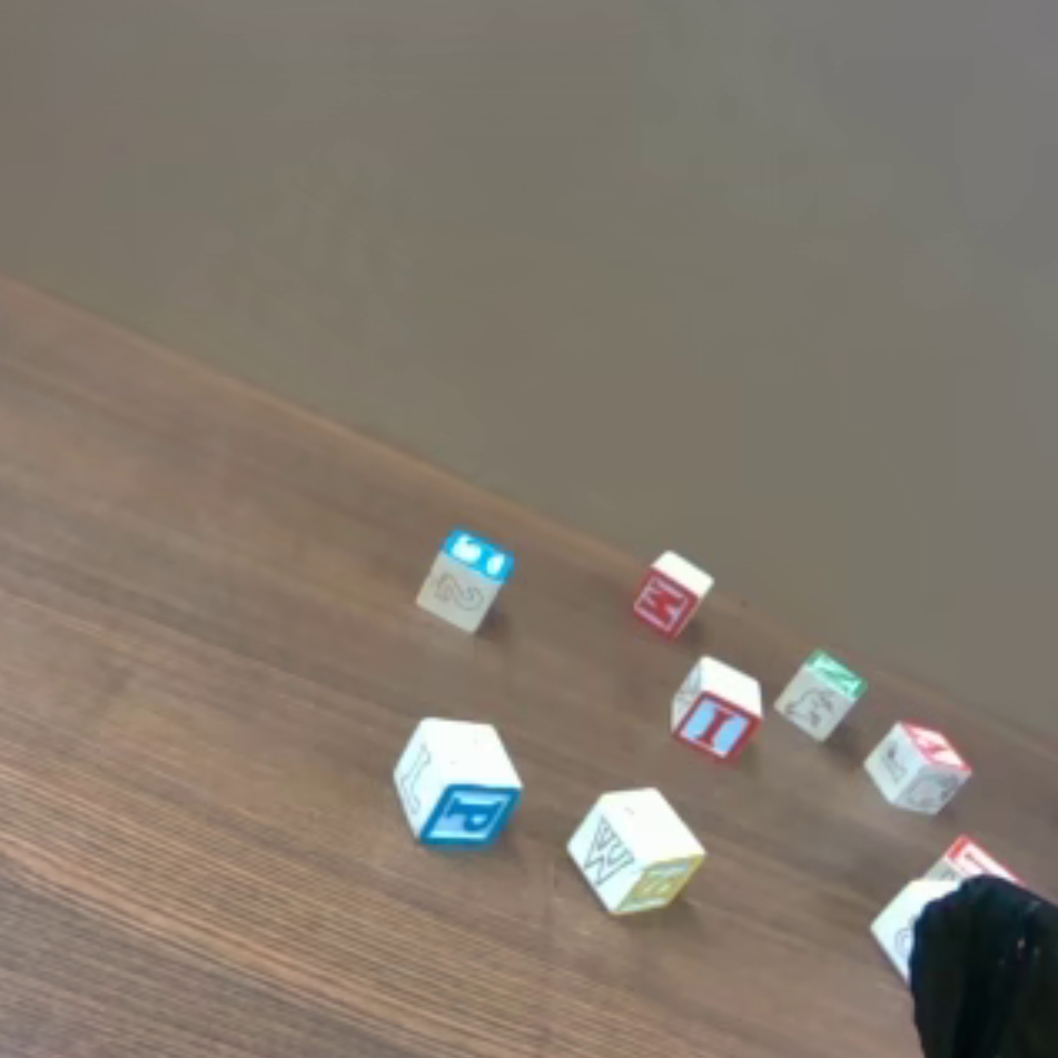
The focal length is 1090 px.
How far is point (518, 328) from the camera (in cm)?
58.9
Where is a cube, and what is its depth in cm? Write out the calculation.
Location: (632, 846)
Edge pixels: (595, 806), (672, 898)
Size in the image = √((672 - 595)² + (898 - 806)²) = 120 px
True size ≈ 4.3 cm
Distance = focal length × true size / size in the image = 1090 × 4.3 / 120 = 39.1 cm
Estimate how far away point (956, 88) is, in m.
0.51
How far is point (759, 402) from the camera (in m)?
0.59
